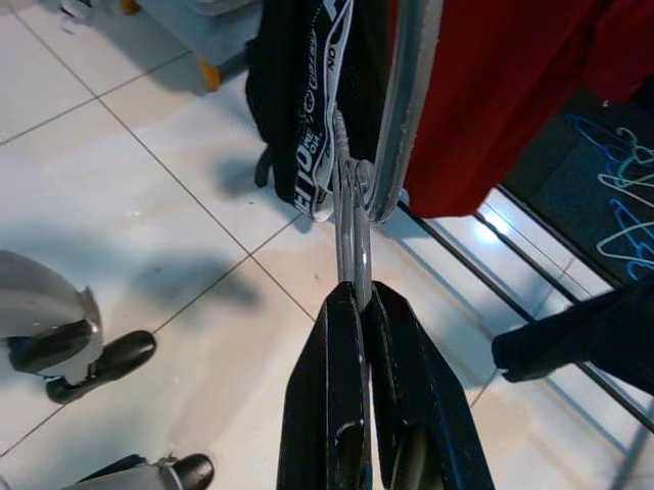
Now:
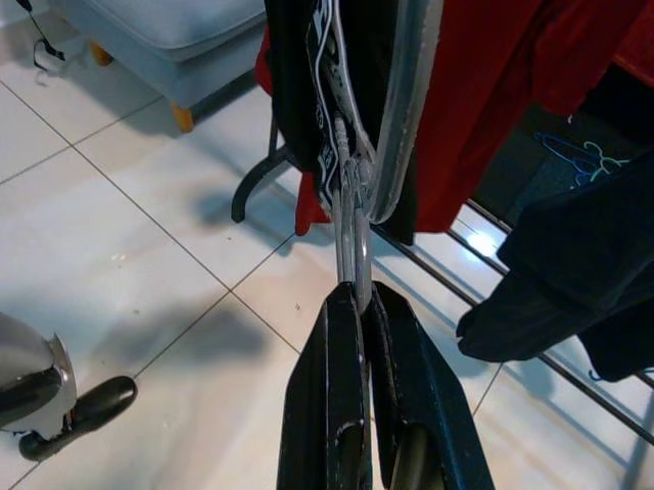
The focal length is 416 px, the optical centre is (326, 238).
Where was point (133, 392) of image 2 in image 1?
[152, 346]
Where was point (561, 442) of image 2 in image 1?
[564, 426]
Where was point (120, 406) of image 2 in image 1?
[139, 359]
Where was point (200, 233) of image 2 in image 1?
[222, 195]
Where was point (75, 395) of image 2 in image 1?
[101, 346]
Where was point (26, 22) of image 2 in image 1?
out of view
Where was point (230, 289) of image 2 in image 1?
[250, 253]
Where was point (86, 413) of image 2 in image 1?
[109, 364]
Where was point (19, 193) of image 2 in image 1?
[45, 142]
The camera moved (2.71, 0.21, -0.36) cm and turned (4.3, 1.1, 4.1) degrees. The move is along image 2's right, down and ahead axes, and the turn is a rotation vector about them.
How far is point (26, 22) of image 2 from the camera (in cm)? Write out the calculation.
Same point in image 1: out of view, so can't triangulate
Estimated depth ≈ 106.3 cm
